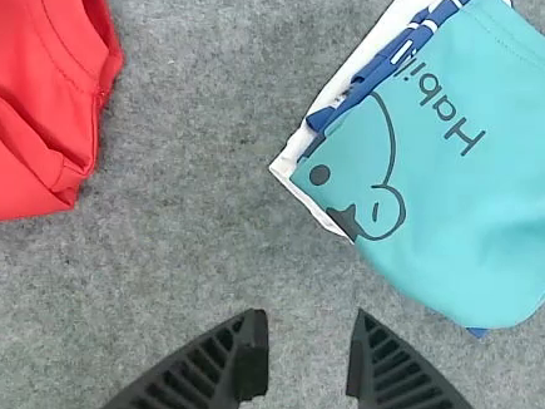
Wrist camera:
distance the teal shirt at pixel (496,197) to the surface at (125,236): 8 inches
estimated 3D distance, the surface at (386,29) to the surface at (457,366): 8 inches
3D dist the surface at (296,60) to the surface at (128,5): 4 inches
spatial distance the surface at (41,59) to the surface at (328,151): 5 inches
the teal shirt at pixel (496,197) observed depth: 12 inches
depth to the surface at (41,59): 10 inches
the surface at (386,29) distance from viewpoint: 14 inches
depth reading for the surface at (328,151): 11 inches
